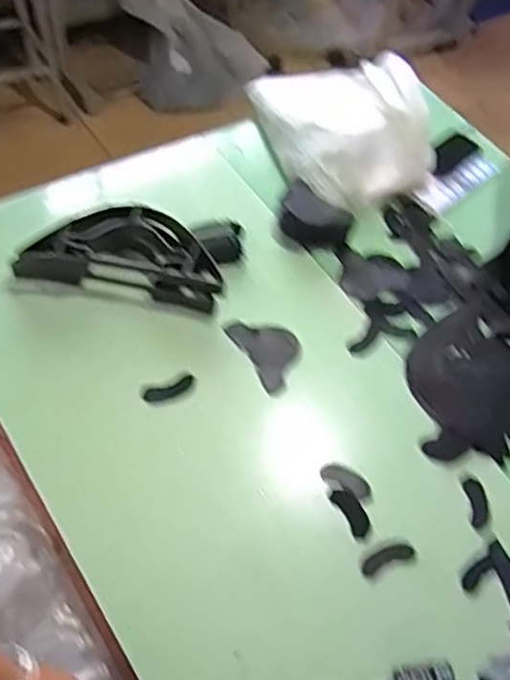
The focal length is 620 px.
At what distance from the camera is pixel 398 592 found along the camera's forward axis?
71.8 centimetres

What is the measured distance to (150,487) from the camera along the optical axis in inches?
31.52

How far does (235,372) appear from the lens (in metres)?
0.860

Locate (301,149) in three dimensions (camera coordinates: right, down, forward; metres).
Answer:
(0.080, -0.325, 1.071)

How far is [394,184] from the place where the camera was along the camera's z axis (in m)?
1.065

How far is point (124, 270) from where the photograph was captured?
0.894 m

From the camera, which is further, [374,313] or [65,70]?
[65,70]

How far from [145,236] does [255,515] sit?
0.421 meters

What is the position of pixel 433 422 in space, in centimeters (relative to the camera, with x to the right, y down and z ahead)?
(24.7, 11.4, 85.2)

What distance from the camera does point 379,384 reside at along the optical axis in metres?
0.874

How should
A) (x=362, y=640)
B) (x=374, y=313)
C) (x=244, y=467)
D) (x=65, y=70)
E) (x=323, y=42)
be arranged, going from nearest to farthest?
(x=362, y=640), (x=244, y=467), (x=374, y=313), (x=65, y=70), (x=323, y=42)

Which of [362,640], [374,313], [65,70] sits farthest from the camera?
[65,70]

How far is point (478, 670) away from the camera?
2.182 feet

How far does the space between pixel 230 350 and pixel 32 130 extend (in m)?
1.670

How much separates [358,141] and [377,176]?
0.068 metres

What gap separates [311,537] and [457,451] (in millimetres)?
237

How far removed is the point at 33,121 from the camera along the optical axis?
7.154 feet

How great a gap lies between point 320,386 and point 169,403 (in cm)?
21.0

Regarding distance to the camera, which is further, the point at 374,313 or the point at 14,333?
the point at 374,313

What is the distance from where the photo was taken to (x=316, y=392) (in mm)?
857

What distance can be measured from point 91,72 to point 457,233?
1.663 metres

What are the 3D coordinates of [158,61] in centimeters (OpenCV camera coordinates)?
(-34.4, -99.8, 227.0)

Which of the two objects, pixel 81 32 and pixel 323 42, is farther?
pixel 323 42
